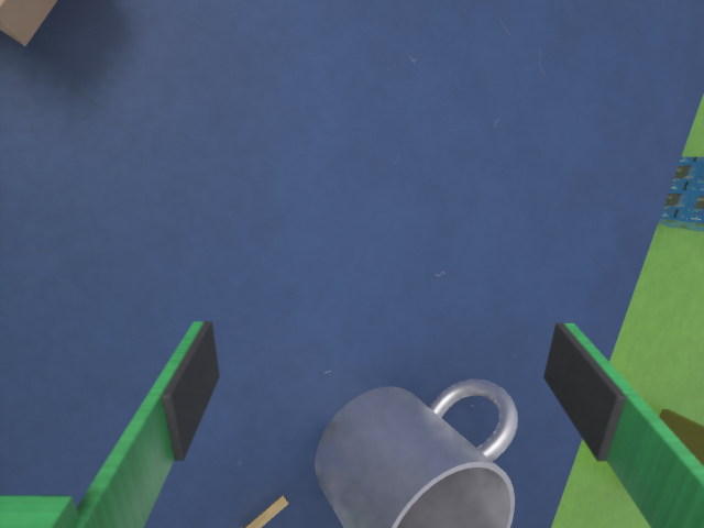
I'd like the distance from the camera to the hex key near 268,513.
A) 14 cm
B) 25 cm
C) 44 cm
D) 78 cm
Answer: B
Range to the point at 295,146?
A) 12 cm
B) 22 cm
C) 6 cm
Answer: B
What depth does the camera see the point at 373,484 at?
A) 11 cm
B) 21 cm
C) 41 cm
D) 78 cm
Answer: B
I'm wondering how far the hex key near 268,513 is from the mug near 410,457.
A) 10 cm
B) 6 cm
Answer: A
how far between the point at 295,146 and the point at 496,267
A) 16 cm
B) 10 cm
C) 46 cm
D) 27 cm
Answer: A
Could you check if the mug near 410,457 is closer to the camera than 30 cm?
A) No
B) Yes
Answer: B
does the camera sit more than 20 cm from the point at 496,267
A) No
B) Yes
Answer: B
